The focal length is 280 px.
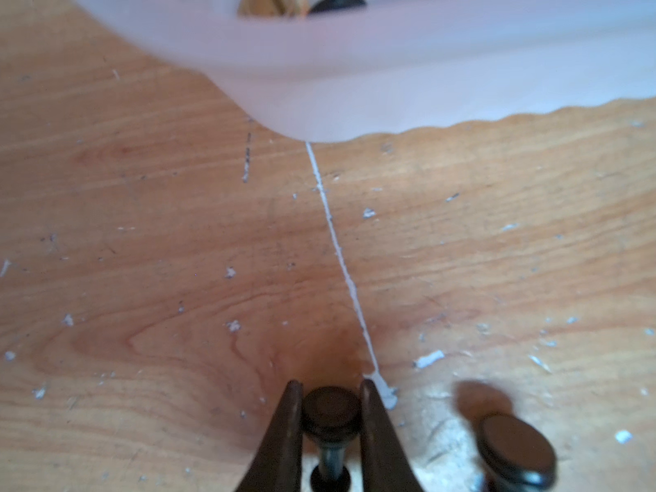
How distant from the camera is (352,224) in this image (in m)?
0.100

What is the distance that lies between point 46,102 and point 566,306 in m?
0.207

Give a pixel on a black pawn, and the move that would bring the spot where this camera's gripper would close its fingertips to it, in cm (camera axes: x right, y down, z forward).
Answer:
[331,411], offset (0.0, 0.1, -0.8)

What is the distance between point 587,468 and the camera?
0.095m

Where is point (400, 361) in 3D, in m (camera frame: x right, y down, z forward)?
(0.026, 0.038, 0.099)

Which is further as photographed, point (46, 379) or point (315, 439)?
point (46, 379)

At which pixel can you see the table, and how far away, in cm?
[103, 255], 10.6 cm

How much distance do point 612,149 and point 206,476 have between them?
7.16 inches

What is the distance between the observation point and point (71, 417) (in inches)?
4.21

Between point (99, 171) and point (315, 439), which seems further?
point (99, 171)

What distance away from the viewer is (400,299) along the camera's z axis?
0.099 m

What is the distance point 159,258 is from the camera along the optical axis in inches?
4.14

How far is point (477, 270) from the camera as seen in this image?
0.320 feet

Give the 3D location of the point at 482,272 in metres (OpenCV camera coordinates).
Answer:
(0.055, 0.009, 0.098)

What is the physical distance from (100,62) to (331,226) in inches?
4.29

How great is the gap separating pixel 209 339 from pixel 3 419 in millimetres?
86

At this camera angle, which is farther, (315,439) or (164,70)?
(164,70)

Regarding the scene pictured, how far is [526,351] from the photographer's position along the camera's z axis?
0.317ft

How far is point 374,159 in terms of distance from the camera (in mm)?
100

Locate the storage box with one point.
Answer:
(357, 85)
